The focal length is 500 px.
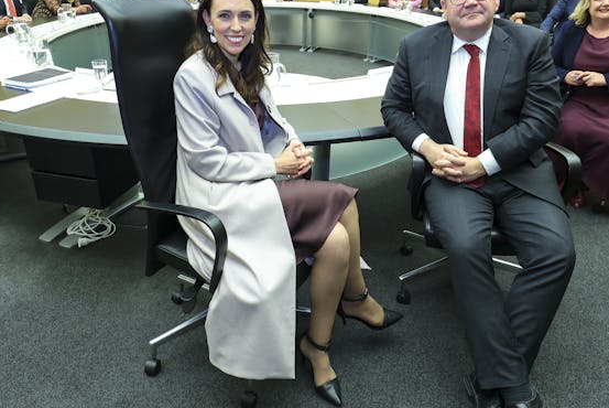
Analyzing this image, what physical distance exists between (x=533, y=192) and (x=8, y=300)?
209 cm

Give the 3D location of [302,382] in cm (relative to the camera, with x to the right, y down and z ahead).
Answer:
(-1, 60, 170)

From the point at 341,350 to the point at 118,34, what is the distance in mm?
1262

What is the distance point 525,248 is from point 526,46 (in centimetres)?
72

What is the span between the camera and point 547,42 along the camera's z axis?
171cm

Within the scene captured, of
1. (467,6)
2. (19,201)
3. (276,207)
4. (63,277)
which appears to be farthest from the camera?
(19,201)

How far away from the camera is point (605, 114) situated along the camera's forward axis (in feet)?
8.98

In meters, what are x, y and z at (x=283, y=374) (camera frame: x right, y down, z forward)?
(-0.06, 0.48, 1.43)

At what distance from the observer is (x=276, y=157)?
67.1 inches

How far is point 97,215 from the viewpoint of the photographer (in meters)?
2.71

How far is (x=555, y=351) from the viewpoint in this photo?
181 centimetres

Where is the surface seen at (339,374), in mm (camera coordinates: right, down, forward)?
(124, 592, 1733)

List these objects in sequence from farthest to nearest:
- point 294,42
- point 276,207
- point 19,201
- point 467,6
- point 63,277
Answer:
point 294,42
point 19,201
point 63,277
point 467,6
point 276,207

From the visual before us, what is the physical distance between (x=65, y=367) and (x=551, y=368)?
170 cm

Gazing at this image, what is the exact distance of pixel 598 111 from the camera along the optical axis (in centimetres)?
276

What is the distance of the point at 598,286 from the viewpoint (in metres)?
2.17

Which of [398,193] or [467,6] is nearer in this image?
[467,6]

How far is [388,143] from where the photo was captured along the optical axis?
3.45m

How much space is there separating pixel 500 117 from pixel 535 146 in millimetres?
163

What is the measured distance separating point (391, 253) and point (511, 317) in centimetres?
97

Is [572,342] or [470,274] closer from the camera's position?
[470,274]

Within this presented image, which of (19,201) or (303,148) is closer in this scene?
(303,148)

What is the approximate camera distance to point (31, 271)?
2327mm
